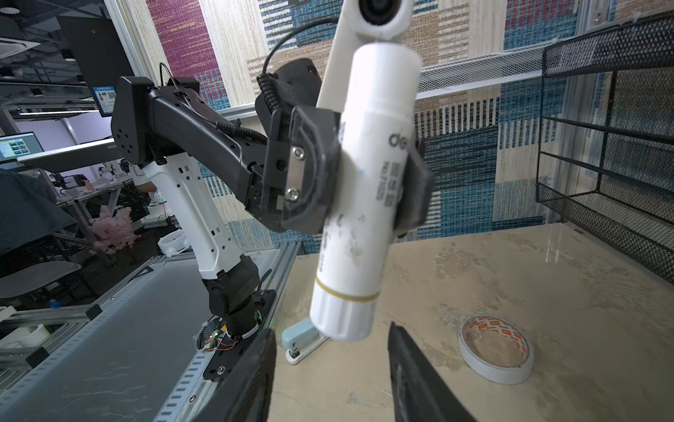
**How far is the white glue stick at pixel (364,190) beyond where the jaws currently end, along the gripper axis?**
0.7 centimeters.

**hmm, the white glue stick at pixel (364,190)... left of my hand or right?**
Right.

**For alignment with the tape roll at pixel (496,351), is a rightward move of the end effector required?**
Yes.

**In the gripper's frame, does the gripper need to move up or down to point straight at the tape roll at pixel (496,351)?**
Down.

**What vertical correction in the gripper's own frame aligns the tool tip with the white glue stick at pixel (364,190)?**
Up by 5.9 centimeters.

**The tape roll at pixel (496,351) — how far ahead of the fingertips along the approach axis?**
16.1 centimeters.

